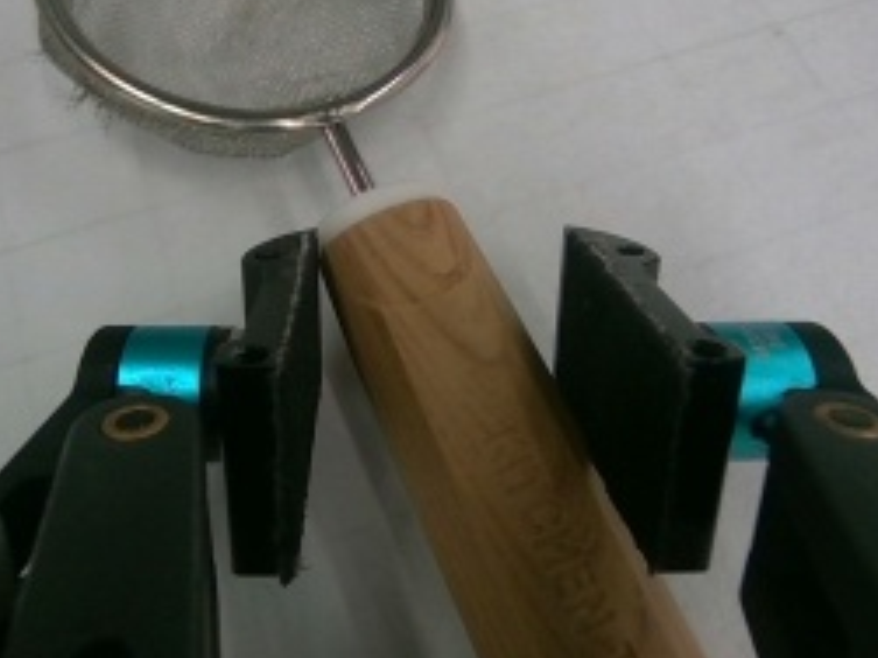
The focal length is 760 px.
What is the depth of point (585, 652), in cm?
6.8
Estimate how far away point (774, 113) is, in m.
0.133
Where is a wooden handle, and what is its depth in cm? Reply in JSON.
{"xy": [571, 617], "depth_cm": 6.9}
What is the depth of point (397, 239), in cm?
8.9
